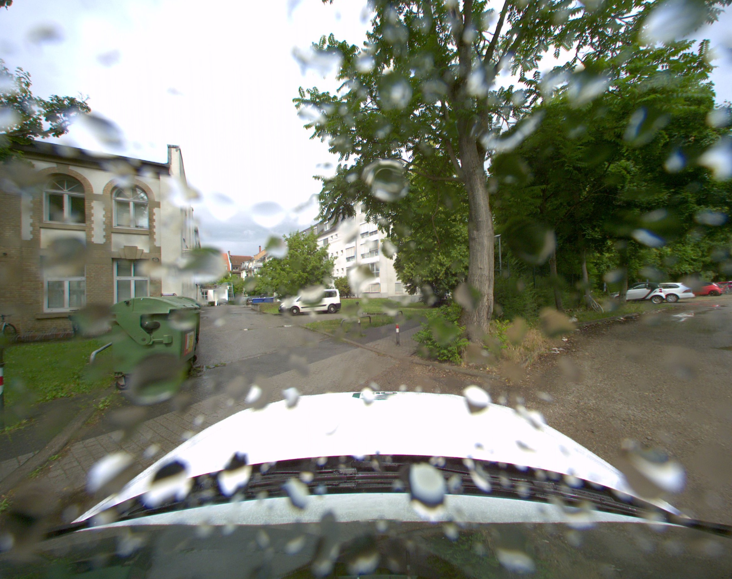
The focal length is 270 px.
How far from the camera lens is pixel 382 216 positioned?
6.01 meters

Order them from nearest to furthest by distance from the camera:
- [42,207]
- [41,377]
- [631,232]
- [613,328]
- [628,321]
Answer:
[41,377]
[613,328]
[628,321]
[42,207]
[631,232]

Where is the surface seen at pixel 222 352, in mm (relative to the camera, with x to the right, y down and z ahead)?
(-3848, 1654, 7071)

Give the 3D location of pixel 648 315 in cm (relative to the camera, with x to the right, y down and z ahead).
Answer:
(1183, 117, 1168)

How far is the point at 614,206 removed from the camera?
1175cm

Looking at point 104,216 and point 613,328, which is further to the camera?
point 104,216

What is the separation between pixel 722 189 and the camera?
11919mm

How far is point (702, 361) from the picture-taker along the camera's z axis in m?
4.93

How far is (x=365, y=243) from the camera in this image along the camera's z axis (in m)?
41.4

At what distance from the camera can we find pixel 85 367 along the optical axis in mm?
5154

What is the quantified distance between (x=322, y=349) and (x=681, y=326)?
438 inches

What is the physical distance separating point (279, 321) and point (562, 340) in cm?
1329

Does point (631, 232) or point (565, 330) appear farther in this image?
point (631, 232)

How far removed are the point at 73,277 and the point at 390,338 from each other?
14.0 meters

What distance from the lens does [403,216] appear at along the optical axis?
622cm

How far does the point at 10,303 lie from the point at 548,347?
18.5 metres

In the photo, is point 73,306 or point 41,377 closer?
point 41,377

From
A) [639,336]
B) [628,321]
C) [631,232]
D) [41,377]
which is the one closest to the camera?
[41,377]

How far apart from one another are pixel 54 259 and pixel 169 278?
4023 millimetres

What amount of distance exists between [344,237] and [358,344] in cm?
4040

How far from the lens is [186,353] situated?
4859mm

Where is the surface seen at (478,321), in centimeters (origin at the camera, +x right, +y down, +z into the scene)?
(208, 65, 532)

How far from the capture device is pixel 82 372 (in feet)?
16.1
